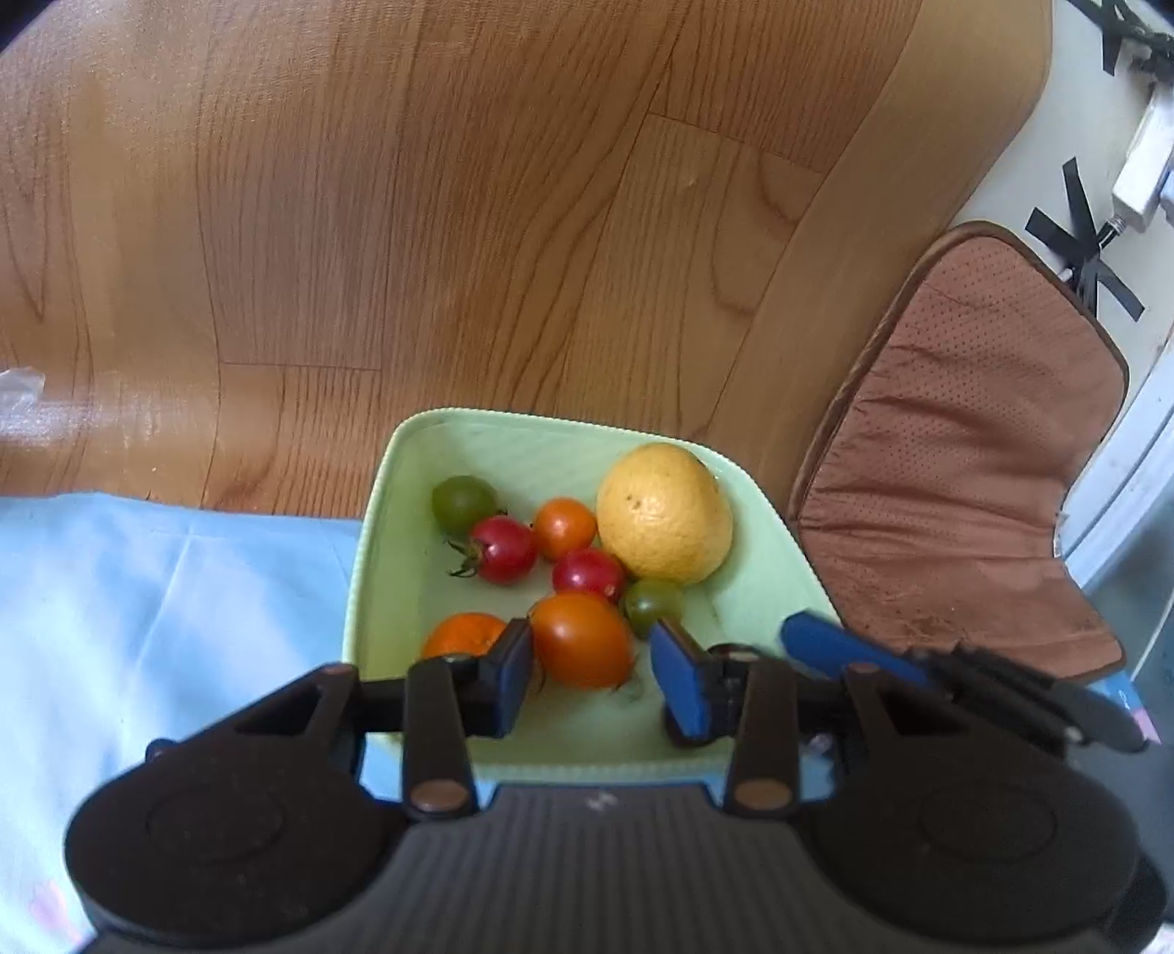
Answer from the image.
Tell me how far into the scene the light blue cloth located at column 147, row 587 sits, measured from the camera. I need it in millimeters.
That's 167 millimeters.

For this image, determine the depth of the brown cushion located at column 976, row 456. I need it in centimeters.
The depth is 33.5 centimeters.

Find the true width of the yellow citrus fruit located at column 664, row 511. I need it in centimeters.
About 6.6 centimeters, judging by the image.

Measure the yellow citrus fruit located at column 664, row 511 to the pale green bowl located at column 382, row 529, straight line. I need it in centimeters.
11.1 centimeters

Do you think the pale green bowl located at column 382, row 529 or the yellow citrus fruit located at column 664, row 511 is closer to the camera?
The pale green bowl is closer.

